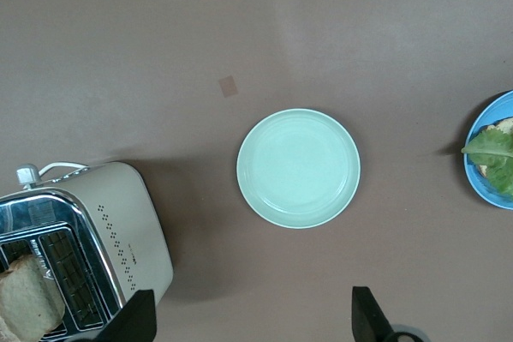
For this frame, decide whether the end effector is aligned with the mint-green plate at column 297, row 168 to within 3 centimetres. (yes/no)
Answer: no
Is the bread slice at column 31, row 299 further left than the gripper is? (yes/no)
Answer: yes
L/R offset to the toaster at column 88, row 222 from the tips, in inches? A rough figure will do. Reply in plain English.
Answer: The arm's lateral step to align the jaws with the toaster at column 88, row 222 is 9 inches to the left.
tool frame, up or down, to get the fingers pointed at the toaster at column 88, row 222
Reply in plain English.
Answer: In the tool frame, pointing straight at the toaster at column 88, row 222 requires the gripper to move down.
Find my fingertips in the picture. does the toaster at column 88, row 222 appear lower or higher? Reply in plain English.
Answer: In the picture, the toaster at column 88, row 222 appears higher than the fingertips.
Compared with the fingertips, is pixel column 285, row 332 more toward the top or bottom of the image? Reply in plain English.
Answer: Pixel column 285, row 332 is closer to the bottom edge than the fingertips.
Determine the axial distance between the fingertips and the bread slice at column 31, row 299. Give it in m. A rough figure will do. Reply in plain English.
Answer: Looking down the gripper's axis, the fingertips are behind the bread slice at column 31, row 299 by 0.24 metres.
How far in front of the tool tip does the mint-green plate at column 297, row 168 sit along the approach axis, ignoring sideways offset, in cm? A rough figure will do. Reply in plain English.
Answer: The gripper's remaining advance to be level with the mint-green plate at column 297, row 168 is 39 centimetres.
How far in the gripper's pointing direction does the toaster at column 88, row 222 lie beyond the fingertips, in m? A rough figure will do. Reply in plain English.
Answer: For the fingertips to be even with the toaster at column 88, row 222, the arm must advance 0.24 metres.
